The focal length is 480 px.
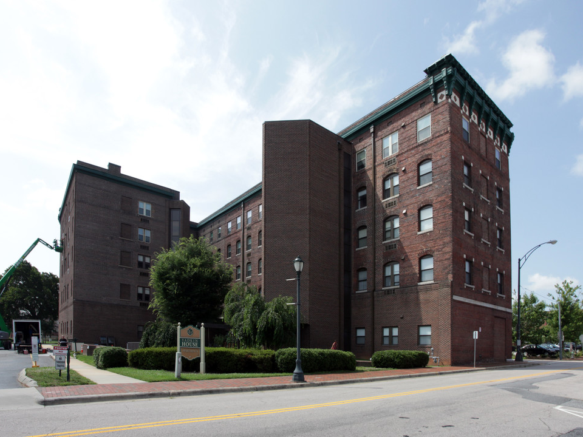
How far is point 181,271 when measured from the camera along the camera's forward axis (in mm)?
37537

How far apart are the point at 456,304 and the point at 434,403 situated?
63.5ft

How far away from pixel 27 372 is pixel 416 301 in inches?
904

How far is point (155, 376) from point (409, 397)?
31.2ft

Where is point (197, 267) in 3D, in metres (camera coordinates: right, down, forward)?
(-7.43, 3.92, 37.72)

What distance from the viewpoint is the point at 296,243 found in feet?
115

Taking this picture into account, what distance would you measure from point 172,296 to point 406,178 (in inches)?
784

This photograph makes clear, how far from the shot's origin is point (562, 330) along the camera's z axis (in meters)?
49.3

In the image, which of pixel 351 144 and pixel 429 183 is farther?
pixel 351 144

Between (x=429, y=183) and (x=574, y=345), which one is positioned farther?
(x=574, y=345)

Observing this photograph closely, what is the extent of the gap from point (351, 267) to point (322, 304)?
457 cm

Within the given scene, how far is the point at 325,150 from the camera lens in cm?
3750

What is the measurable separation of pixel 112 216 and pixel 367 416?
153 ft

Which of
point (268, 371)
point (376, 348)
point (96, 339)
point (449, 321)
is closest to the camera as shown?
point (268, 371)

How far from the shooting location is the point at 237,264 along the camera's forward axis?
52.4 metres

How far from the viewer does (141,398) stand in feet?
43.4

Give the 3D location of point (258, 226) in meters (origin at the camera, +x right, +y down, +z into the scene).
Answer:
(-3.40, 0.78, 48.91)

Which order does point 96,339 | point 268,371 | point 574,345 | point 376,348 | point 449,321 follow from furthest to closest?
point 574,345, point 96,339, point 376,348, point 449,321, point 268,371

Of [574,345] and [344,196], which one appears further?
[574,345]

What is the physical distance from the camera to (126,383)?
51.2 ft

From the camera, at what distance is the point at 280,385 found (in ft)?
54.8

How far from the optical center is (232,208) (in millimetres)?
55473

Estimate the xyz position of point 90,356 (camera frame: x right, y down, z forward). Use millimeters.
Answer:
(-14498, 9950, 34322)
